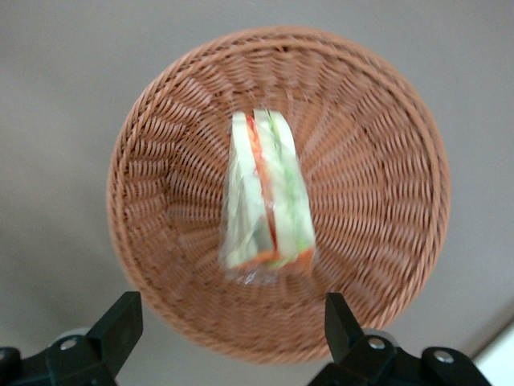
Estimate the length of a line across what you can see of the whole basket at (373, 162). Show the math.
Physical size ≈ 29.0 cm
Opposite edges: (125, 270), (430, 115)
Apparent size = √((430 - 125)² + (270 - 115)²) = 342 px
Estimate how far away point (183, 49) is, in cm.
30.0
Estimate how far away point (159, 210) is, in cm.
30.8
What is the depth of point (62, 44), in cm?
30.4
